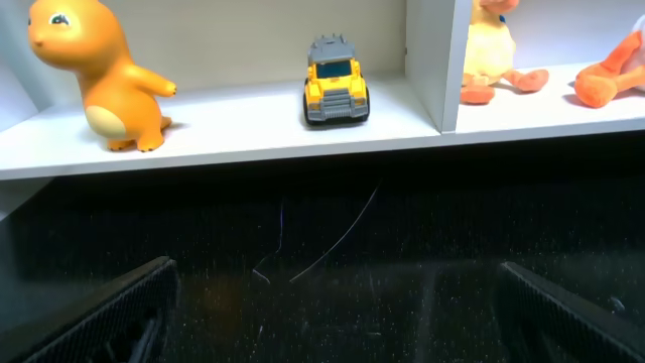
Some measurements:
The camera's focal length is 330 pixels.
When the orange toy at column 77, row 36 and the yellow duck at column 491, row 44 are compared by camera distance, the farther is the yellow duck.
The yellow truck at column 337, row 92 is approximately 5.3 cm in width.
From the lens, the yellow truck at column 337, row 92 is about 29.6 cm away.
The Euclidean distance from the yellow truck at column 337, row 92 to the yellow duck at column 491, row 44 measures 17.6 cm.
